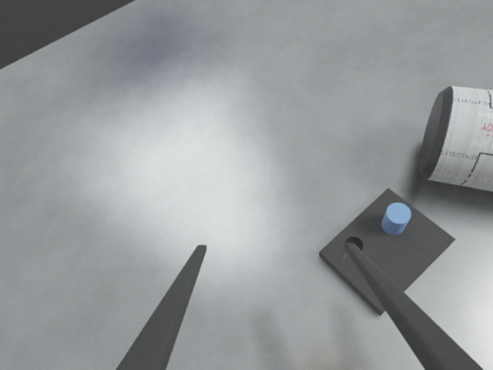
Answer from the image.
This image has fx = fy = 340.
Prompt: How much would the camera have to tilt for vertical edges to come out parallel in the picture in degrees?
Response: 60 deg

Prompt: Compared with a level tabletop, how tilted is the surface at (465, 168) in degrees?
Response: 73 deg

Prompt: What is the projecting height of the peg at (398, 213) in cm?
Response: 2 centimeters

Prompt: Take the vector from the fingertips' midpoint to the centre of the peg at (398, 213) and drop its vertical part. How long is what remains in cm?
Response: 8 centimeters

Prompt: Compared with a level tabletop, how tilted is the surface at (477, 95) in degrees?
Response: 18 deg

